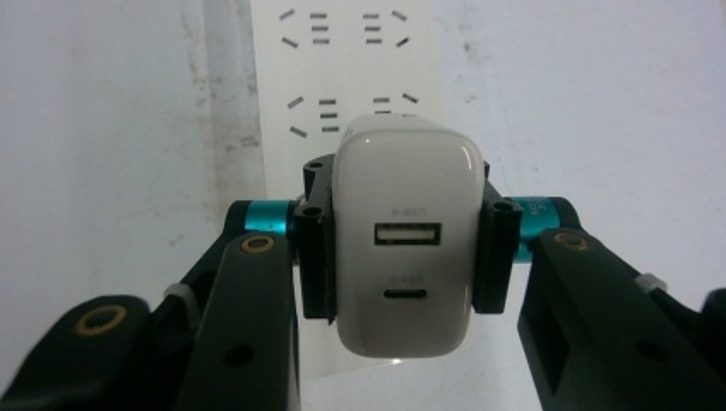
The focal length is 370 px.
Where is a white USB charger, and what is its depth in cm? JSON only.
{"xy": [404, 249], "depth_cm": 8.7}
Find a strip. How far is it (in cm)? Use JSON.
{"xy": [346, 59], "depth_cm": 17.3}
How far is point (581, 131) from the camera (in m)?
0.229
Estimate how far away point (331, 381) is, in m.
0.183
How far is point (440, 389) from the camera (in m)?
0.193
